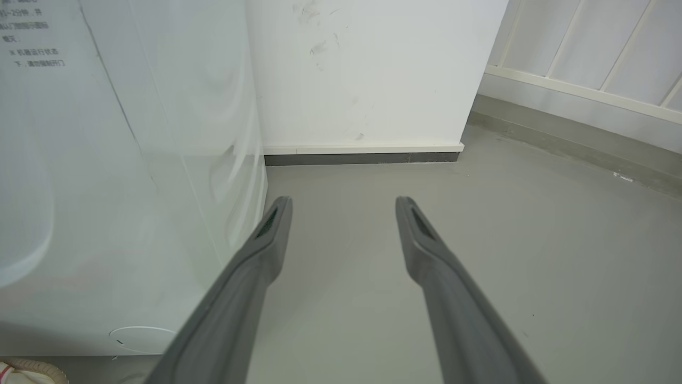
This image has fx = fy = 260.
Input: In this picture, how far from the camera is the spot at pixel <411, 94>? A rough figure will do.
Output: 79 centimeters
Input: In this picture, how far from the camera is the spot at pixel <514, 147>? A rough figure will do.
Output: 107 centimeters
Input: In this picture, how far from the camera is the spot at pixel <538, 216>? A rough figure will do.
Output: 75 centimeters
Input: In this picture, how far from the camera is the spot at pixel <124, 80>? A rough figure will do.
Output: 17 centimeters
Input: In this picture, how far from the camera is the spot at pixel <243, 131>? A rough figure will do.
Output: 53 centimeters
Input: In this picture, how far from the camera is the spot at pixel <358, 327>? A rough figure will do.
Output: 49 centimeters
